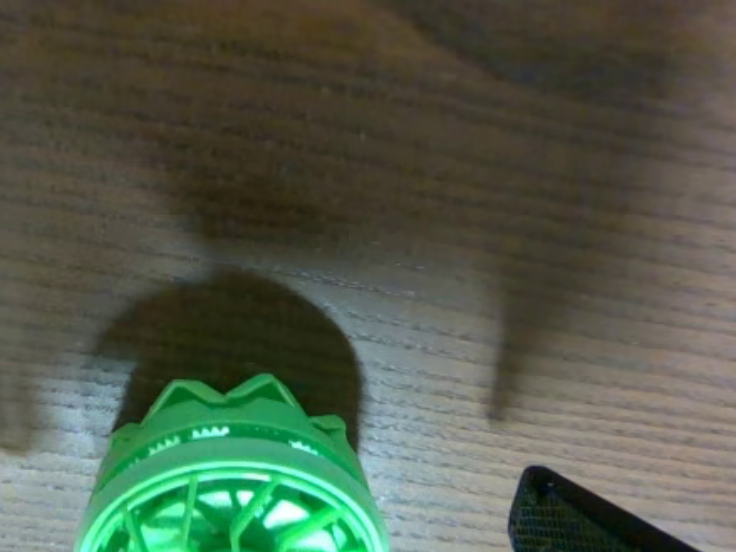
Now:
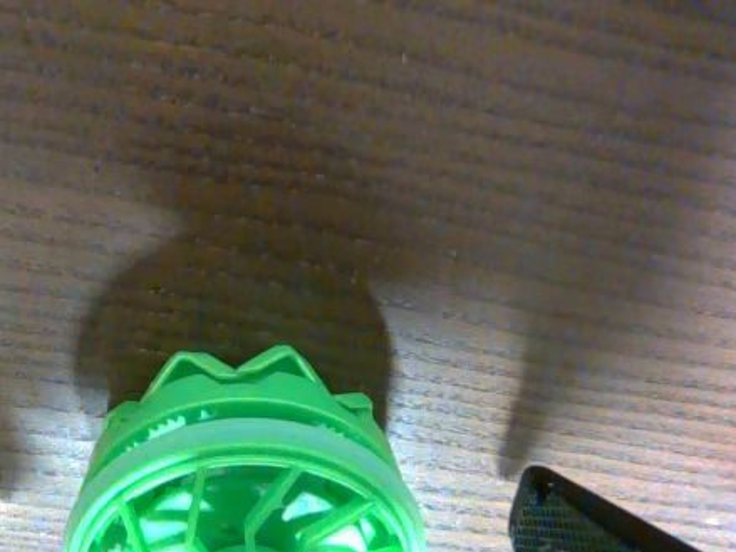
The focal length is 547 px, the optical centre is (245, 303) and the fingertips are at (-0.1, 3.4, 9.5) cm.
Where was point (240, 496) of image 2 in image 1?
[226, 505]
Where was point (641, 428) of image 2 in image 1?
[584, 445]
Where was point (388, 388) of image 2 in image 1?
[358, 410]
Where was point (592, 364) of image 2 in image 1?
[537, 388]
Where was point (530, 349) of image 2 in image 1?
[483, 376]
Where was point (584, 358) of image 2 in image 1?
[529, 383]
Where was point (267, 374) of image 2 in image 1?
[251, 400]
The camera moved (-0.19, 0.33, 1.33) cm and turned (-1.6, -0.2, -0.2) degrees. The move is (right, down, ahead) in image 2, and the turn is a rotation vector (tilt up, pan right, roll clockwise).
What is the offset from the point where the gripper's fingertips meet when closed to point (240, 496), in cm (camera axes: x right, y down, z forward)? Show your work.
Match in image 1: (226, 505)
Lens distortion: small, but the parallax is too slight for a reliable depth
Depth by eye ≈ 6.9 cm
Right of the camera = (x − centre x) × depth ÷ focal length = (240 − 245) × 6.9 ÷ 547 = -0.1 cm
Down from the camera = (y − centre y) × depth ÷ focal length = (496 − 303) × 6.9 ÷ 547 = 2.4 cm
From the fingertips = (right, down, depth) − fingertips = (-0.1, 2.4, 6.9) − (-0.1, 3.4, 9.5) = (0.0, -1.0, -2.6) cm
Between the fingers? no
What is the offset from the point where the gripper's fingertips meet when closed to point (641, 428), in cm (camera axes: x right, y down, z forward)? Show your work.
Match in image 1: (584, 445)
Lens distortion: small
Corrected for the turn = (584, 445) rotated by (1.6, 0.2, 0.2) degrees = (584, 430)
Parallax in x = 584 − 641 = -57 px
Pixels from centre = 584 − 245 = 339 px
Depth = (focal length × move right − pixels from centre × move ahead) ÷ parallax = (547 × (-0.19) − 339 × 1.33) ÷ (-57) = (-103.93 − 450.87) ÷ (-57) = -554.8 ÷ (-57) = 9.7 cm
Right of the camera ≈ 7.2 cm
Down from the camera ≈ 2.3 cm
From the fingertips = (right, down, depth) − fingertips = (7.2, 2.3, 9.7) − (-0.1, 3.4, 9.5) = (7.3, -1.1, 0.2) cm
Between the fingers? no
